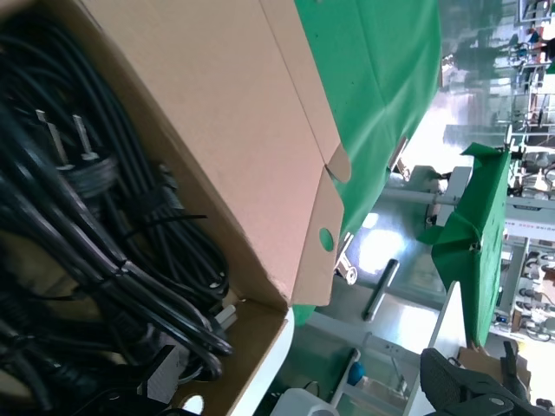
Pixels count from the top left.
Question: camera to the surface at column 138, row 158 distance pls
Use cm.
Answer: 17.8

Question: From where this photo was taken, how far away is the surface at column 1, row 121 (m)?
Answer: 0.114

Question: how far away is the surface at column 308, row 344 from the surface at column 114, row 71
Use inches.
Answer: 74.8

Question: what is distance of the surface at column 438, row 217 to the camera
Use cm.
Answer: 281.7

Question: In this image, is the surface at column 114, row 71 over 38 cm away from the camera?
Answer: No

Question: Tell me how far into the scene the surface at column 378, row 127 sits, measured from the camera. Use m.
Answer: 0.486

